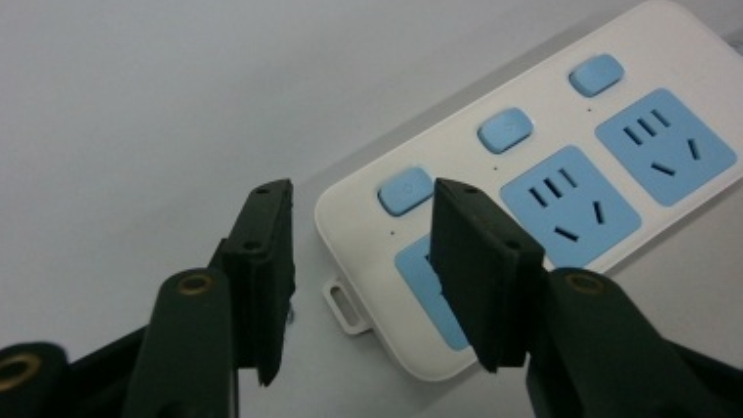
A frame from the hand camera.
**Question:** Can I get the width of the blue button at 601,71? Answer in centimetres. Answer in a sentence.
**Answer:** The blue button at 601,71 has a width of 1.2 centimetres.

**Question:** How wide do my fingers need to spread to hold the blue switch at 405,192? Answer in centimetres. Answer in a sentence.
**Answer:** Edge to edge, the blue switch at 405,192 spans 1.2 centimetres.

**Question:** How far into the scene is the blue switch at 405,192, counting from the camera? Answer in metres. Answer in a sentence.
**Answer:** Along the camera's viewing axis, the blue switch at 405,192 is 0.145 metres out.

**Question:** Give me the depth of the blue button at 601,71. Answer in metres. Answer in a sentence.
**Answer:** From the viewpoint of this photo, the blue button at 601,71 is 0.154 metres away.

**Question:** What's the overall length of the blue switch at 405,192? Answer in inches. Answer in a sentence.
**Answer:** Tip to tip, the blue switch at 405,192 measures about 0.7 inches.

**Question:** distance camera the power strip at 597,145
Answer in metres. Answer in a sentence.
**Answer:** The z-distance from the camera to the power strip at 597,145 is 0.146 metres.

